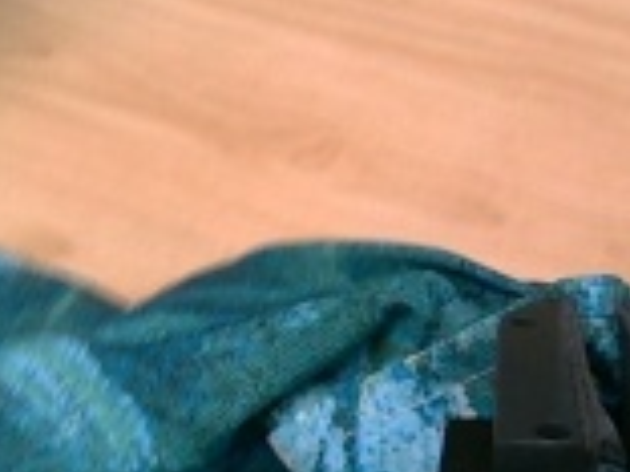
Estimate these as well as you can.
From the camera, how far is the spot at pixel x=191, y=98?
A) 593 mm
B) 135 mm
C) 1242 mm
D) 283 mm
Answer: D) 283 mm
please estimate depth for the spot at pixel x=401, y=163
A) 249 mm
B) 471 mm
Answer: A) 249 mm
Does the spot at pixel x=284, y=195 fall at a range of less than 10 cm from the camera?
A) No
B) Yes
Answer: A) No
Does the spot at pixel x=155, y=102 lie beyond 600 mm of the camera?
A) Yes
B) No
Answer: B) No
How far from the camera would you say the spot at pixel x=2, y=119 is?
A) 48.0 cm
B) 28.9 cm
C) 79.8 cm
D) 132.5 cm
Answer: B) 28.9 cm
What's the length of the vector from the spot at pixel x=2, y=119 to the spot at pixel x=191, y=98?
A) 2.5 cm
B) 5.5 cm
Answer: B) 5.5 cm
